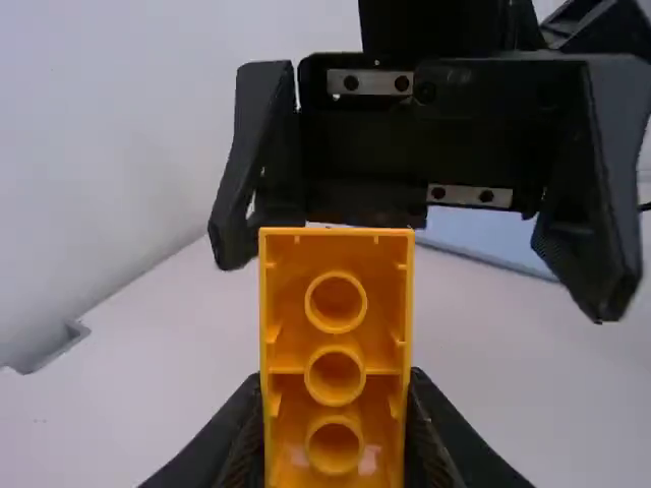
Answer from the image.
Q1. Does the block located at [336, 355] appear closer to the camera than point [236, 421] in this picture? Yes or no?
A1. no

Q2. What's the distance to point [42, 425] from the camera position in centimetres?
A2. 31.7 centimeters

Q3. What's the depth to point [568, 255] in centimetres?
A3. 10.9 centimeters

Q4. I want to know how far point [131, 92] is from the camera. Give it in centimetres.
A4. 44.2 centimeters

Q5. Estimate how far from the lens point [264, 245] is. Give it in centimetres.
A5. 8.2 centimeters

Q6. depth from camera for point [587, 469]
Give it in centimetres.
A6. 30.4 centimeters

